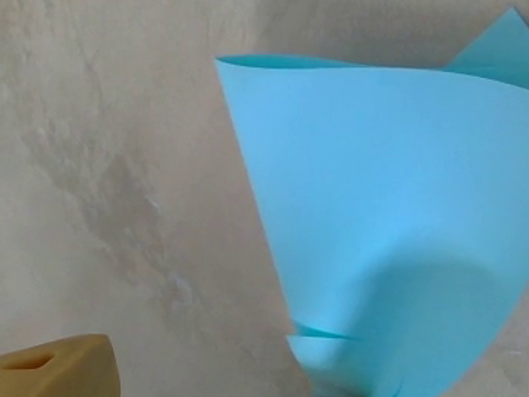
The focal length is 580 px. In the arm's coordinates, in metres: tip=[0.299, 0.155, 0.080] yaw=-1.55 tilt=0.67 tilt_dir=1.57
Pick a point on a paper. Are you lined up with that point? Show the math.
Paper: pixel (403, 203)
Going straight down, the gripper lands at: (511, 204)
Offset right in the picture ~ -0.026 m
Offset up in the picture ~ -0.007 m
Picture right, in the arm's axes = (cos(yaw), sin(yaw)) = (cos(-1.55), sin(-1.55)) = (0.021, -1.000)
Picture up, in the arm's axes = (-sin(yaw), cos(yaw)) = (1.000, 0.021)
Move = offset right * picture right + offset up * picture up = -0.026 * (0.021, -1.000) + (-0.007) * (1.000, 0.021) = (-0.008, 0.026) m
New position = tip + move = (0.299, 0.155) + (-0.008, 0.026) = (0.291, 0.181) m
Length of the move = sqrt((-0.008)**2 + 0.026**2) = 0.027 m
Lined up (within 0.02 m)? 0.027 >= 0.02, so no
